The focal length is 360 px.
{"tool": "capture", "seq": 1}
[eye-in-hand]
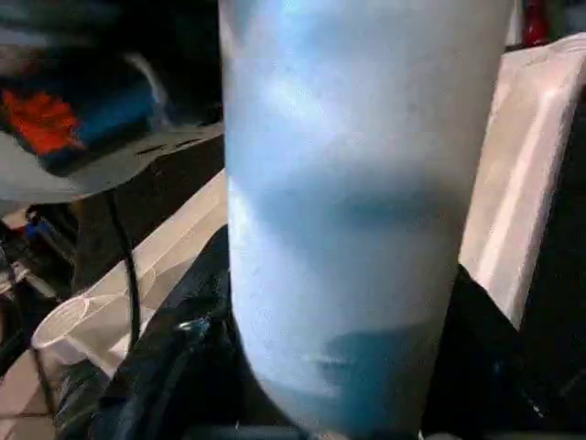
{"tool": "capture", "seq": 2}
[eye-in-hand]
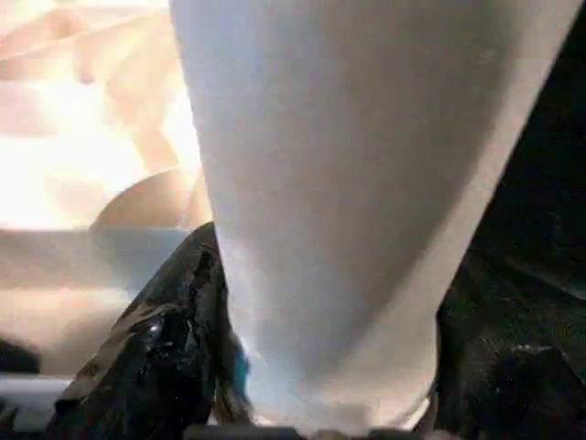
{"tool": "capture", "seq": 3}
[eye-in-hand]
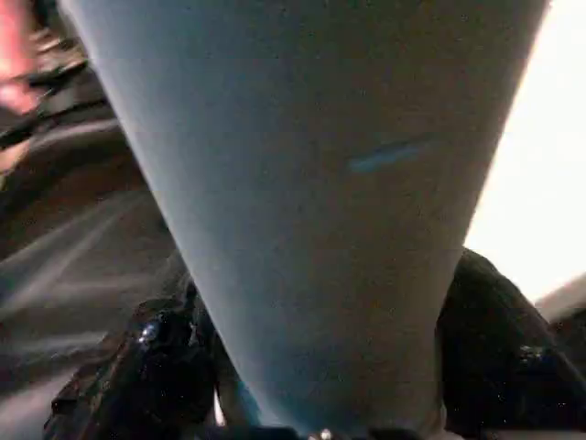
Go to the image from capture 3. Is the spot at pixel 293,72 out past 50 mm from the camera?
No

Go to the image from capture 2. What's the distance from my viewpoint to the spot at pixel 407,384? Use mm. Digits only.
75

